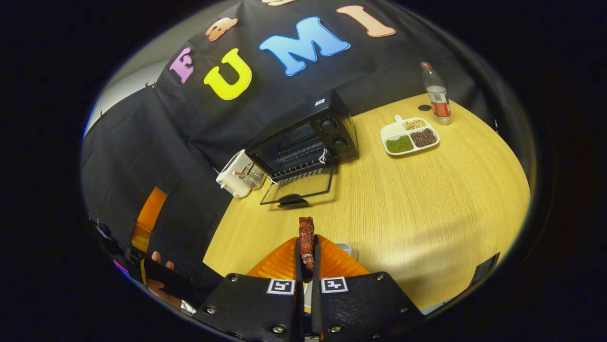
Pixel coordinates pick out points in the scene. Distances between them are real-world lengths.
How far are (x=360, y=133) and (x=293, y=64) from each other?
45.9 centimetres

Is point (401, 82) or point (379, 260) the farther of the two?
point (401, 82)

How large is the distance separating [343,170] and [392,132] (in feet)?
0.633

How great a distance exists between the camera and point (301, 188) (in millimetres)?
427

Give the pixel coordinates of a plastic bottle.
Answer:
(437, 95)

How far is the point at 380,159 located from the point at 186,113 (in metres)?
1.163

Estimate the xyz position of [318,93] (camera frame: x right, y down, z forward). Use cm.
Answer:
(6.1, -40.5, 59.0)

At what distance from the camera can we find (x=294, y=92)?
0.609 metres

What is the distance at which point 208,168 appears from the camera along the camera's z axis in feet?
3.419

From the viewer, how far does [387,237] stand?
0.698 ft

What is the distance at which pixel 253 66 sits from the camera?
53.4cm

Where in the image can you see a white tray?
[344,247]

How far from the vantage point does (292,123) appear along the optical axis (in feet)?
1.153

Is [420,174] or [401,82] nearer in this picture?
[420,174]

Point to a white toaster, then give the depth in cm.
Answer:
[232,177], 58.9 cm

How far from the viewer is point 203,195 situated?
39.43 inches

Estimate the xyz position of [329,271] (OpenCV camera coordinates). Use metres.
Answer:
(0.016, 0.069, 0.077)

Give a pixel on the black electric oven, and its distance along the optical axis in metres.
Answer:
(308,142), 0.520 metres

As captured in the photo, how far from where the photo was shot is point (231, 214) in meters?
0.596

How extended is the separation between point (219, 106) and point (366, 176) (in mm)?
858

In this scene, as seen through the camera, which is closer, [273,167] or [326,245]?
[326,245]
